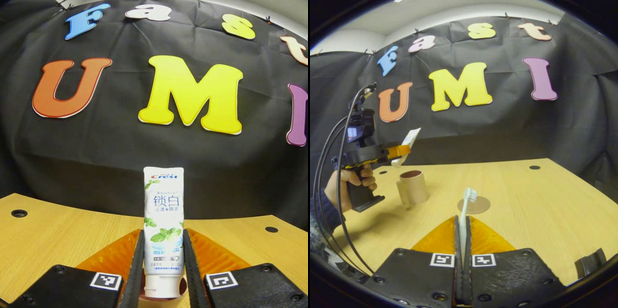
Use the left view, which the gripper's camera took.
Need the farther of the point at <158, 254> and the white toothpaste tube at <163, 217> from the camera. the white toothpaste tube at <163, 217>
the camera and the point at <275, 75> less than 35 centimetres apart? no
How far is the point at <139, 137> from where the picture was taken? ~49.3 centimetres
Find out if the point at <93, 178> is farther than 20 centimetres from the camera yes
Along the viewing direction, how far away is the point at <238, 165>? ~49.7 centimetres
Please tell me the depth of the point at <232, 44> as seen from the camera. ~52.2 centimetres
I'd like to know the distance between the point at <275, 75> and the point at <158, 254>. ~82.3 centimetres
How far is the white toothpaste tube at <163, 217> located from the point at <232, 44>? ~79.5 centimetres
